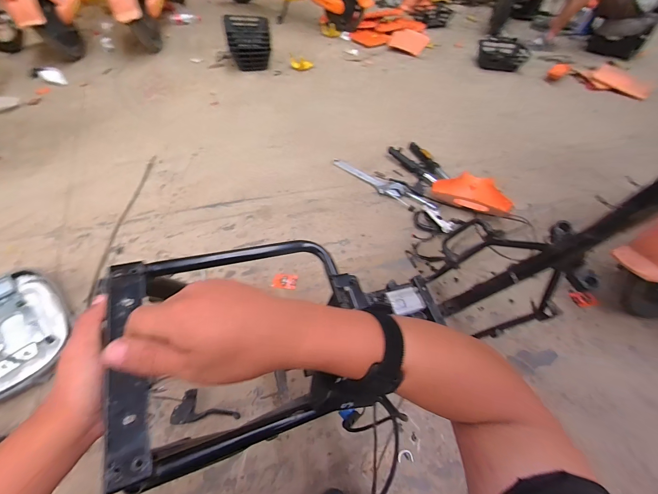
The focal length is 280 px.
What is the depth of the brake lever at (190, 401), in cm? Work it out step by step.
Edge pixels: (169, 420), (240, 413)
Real span ≈ 17.7 cm
Span in pixels = √((240 - 169)² + (420 - 413)²) = 71 px
Distance from the camera = focal length × real span / span in pixels = 280 × 17.7 / 71 = 69.8 cm
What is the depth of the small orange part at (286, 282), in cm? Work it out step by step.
Edge pixels: (272, 280), (297, 282)
Real span ≈ 8.1 cm
Span in pixels = √((297 - 272)² + (282 - 280)²) = 25 px
Distance from the camera = focal length × real span / span in pixels = 280 × 8.1 / 25 = 90.7 cm
